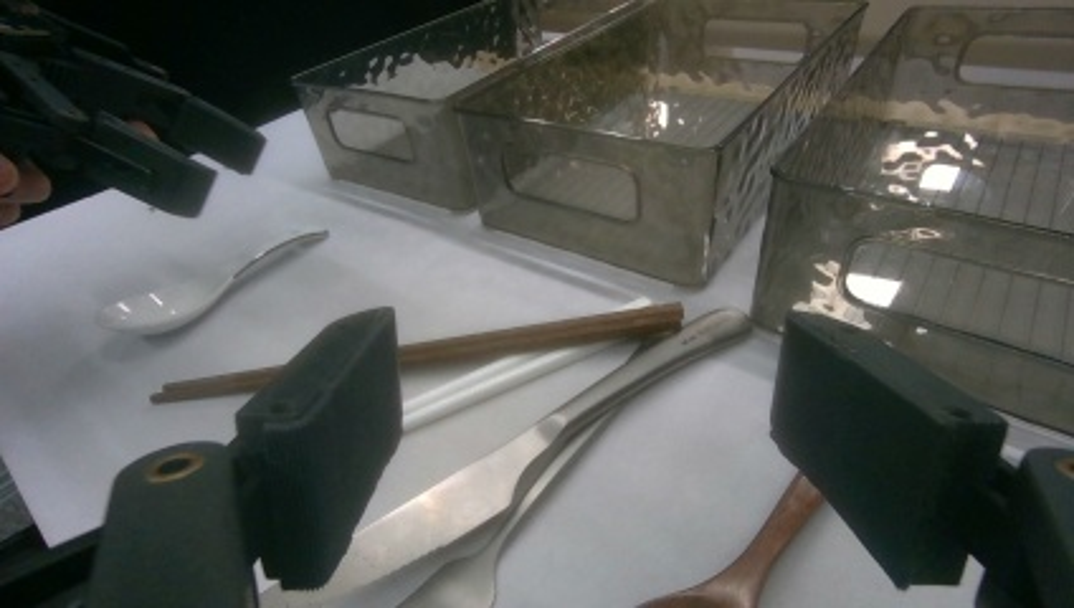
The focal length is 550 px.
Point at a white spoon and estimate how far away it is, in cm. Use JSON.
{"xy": [158, 310], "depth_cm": 30.7}
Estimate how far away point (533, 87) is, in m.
0.369
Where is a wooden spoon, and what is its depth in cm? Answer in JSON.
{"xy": [789, 513], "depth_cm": 17.4}
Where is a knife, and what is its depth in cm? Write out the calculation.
Pixel: (474, 497)
Edges: (497, 449), (524, 492)
Apparent size = √((524 − 497)² + (492 − 449)²) = 51 px
Actual size ≈ 2.0 cm
Distance = focal length × actual size ÷ apparent size = 550 × 2.0 ÷ 51 = 21.6 cm
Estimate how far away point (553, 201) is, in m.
0.301
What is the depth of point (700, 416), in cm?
22.0
